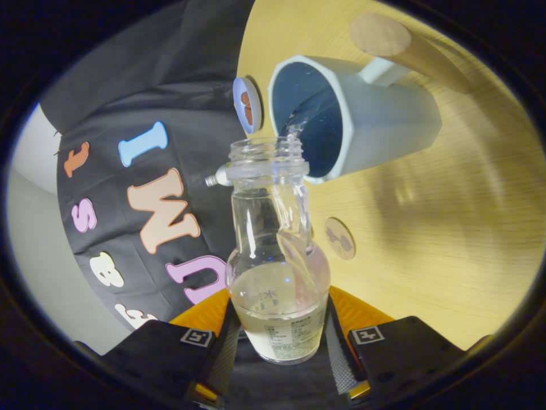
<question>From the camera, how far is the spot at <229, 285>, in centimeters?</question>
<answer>10.0 centimeters</answer>
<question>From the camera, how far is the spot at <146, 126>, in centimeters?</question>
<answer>66.5 centimeters</answer>
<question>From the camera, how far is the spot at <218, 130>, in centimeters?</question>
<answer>74.5 centimeters</answer>
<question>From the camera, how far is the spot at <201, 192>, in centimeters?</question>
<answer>75.3 centimeters</answer>
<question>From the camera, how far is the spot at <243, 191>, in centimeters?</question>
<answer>8.9 centimeters</answer>
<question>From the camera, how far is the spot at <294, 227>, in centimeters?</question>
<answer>9.2 centimeters</answer>
